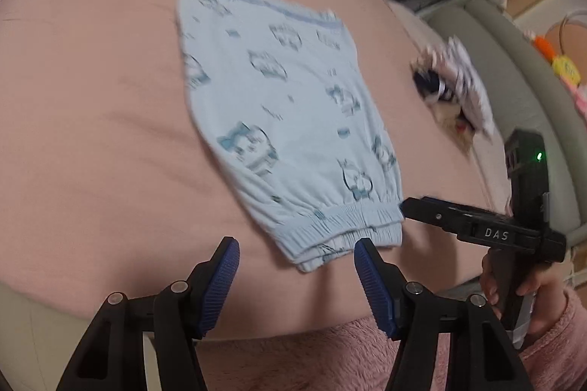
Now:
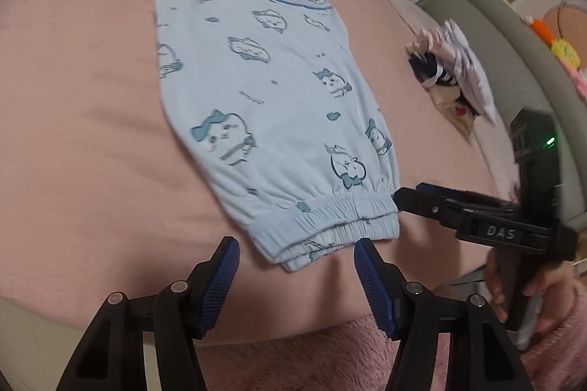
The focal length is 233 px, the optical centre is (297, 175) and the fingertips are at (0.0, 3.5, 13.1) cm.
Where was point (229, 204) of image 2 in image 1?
[256, 209]
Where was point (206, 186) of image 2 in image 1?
[230, 192]
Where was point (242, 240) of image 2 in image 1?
[262, 242]
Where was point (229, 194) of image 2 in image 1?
[255, 201]
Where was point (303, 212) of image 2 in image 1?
[319, 219]
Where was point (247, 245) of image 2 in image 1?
[267, 247]
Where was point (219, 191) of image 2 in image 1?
[246, 198]
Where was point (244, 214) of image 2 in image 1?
[270, 219]
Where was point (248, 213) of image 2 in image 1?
[273, 218]
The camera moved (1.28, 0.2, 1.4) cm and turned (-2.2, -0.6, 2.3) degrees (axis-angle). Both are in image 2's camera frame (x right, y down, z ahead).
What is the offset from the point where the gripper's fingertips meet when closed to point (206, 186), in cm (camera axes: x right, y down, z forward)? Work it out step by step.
Match in image 1: (230, 192)
Lens distortion: too large to triangulate
Estimated depth: about 13.6 cm
Right of the camera: about -5.6 cm
Down from the camera: about 0.7 cm
From the fingertips = (right, down, depth) - fingertips = (-5.6, 0.7, 13.6) - (0.0, 3.5, 13.1) = (-5.6, -2.8, 0.5) cm
If I closed now, would that point be between the fingertips? no
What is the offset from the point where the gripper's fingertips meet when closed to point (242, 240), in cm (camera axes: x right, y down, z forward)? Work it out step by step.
Match in image 1: (262, 242)
Lens distortion: small
With the camera's turn undone = (262, 242) rotated by (2.2, 0.6, -2.3) degrees = (267, 234)
Parallax in x = 267 - 242 = 25 px
Pixels from centre = 267 - 297 = -30 px
Depth = (focal length * move right - pixels from centre * move ahead) / parallax = (233 * 1.28 - (-30) * 1.4) / 25 = (298.24 - (-42)) / 25 = 340.24 / 25 = 13.6 cm
Right of the camera: about -3.4 cm
Down from the camera: about 4.0 cm
From the fingertips = (right, down, depth) - fingertips = (-3.4, 4.0, 13.6) - (0.0, 3.5, 13.1) = (-3.4, 0.5, 0.5) cm
If I closed now, would that point be between the fingertips? maybe
